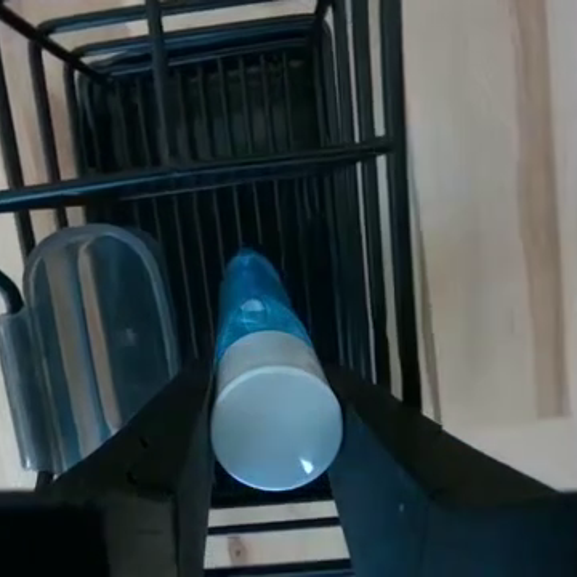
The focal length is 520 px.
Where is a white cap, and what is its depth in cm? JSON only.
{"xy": [273, 399], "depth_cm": 8.7}
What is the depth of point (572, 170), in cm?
18.2
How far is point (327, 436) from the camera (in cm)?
8.7
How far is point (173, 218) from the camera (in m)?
0.186
